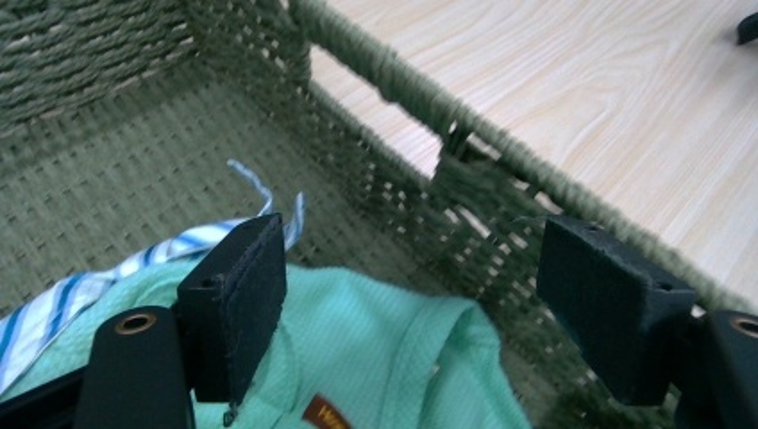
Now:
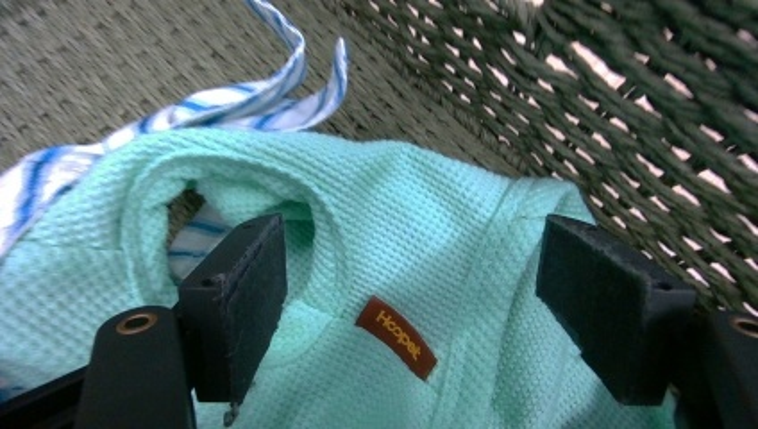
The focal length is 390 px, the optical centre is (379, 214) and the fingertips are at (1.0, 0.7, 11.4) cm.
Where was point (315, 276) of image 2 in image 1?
[270, 376]
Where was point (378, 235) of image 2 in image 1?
[321, 342]
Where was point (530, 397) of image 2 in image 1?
out of view
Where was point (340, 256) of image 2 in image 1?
[291, 360]
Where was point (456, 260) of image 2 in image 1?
[382, 362]
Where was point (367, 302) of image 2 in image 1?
[312, 399]
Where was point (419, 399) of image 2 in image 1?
out of view
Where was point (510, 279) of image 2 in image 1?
[421, 379]
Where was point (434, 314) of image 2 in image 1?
[364, 409]
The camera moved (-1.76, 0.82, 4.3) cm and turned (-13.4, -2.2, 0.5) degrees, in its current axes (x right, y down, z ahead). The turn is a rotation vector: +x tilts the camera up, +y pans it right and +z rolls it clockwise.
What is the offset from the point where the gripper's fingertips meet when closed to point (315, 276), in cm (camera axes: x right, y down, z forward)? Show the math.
Match in image 1: (270, 376)
Lens distortion: small
Corrected for the turn = (270, 376) rotated by (13.4, 2.2, -0.5) degrees = (293, 277)
Shift in x = 293 - 315 = -22 px
Pixels from centre = 293 - 379 = -86 px
Depth = (focal length * move right - pixels from centre * move ahead) / shift = (390 * (-1.76) - (-86) * 4.3) / (-22) = (-686.4 - (-369.8)) / (-22) = -316.6 / (-22) = 14.4 cm
Right of the camera = (x - centre x) * depth / focal length = (315 - 379) * 14.4 / 390 = -2.4 cm
Down from the camera = (y - centre y) * depth / focal length = (276 - 214) * 14.4 / 390 = 2.3 cm
From the fingertips = (right, down, depth) - fingertips = (-2.4, 2.3, 14.4) - (1.0, 0.7, 11.4) = (-3.4, 1.6, 3.0) cm
Between the fingers? no
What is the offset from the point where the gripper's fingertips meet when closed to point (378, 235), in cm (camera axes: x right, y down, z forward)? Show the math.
Match in image 1: (321, 342)
Lens distortion: small
Corrected for the turn = (321, 342) rotated by (13.4, 2.2, -0.5) degrees = (339, 247)
Shift in x = 339 - 378 = -39 px
Pixels from centre = 339 - 379 = -40 px
Depth = (focal length * move right - pixels from centre * move ahead) / shift = (390 * (-1.76) - (-40) * 4.3) / (-39) = (-686.4 - (-172)) / (-39) = -514.4 / (-39) = 13.2 cm
Right of the camera = (x - centre x) * depth / focal length = (378 - 379) * 13.2 / 390 = 0.0 cm
Down from the camera = (y - centre y) * depth / focal length = (235 - 214) * 13.2 / 390 = 0.7 cm
From the fingertips = (right, down, depth) - fingertips = (0.0, 0.7, 13.2) - (1.0, 0.7, 11.4) = (-1.0, 0.0, 1.8) cm
Between the fingers? no
